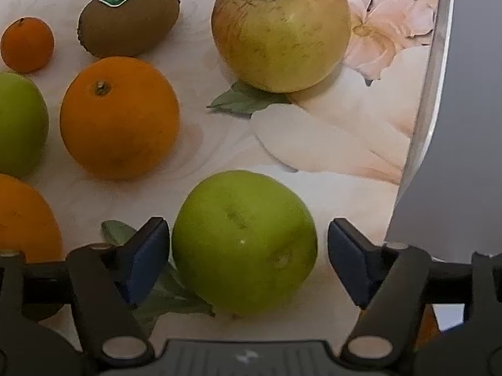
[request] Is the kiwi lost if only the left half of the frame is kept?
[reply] No.
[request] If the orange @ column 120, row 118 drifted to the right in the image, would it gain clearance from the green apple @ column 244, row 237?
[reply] No.
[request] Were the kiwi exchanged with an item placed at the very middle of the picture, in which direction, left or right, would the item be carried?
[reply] Left.
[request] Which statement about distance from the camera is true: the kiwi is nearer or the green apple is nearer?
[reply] The green apple is nearer.
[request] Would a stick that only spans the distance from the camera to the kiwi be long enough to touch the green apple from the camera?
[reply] Yes.
